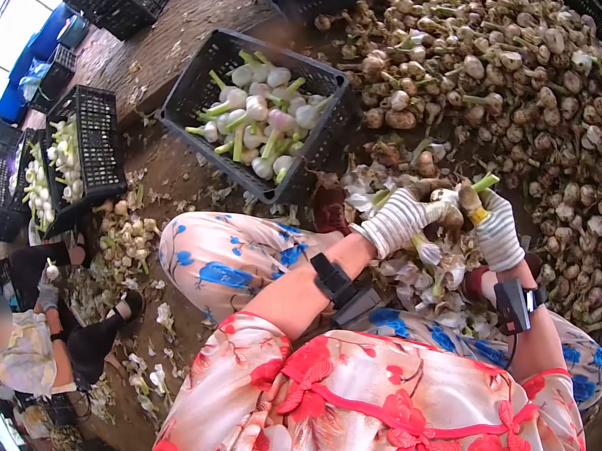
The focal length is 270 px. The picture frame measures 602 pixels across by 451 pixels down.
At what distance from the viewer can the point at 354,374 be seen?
0.660 feet

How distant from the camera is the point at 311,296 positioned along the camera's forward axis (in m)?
0.321

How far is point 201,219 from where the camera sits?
36.1cm

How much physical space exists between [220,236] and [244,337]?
0.150 metres

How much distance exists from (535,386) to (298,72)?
73.2 cm

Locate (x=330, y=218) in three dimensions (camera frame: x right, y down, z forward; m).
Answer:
(0.067, -0.016, 0.616)

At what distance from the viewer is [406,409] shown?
0.176 m

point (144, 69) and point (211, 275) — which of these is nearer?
point (211, 275)

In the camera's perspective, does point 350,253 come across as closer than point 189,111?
Yes

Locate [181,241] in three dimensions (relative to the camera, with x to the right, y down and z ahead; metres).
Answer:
(-0.160, 0.023, 0.340)

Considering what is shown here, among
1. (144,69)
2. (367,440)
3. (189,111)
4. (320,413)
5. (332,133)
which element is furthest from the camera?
(144,69)

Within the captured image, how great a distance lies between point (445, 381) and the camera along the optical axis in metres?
0.195

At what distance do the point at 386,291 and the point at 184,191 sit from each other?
2.208 ft

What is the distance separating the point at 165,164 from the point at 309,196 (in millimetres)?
543

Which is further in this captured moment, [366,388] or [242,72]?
[242,72]

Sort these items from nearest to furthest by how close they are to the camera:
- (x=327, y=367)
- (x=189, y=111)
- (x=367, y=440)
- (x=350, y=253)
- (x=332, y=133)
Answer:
(x=367, y=440), (x=327, y=367), (x=350, y=253), (x=332, y=133), (x=189, y=111)

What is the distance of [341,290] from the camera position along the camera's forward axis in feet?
1.073

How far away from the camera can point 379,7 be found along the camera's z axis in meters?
0.625

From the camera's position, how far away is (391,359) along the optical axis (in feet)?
0.712

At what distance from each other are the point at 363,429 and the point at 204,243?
28.6cm

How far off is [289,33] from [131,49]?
832mm

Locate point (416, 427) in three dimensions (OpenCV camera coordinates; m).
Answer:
(0.087, 0.165, 0.160)

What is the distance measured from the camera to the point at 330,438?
0.486 feet
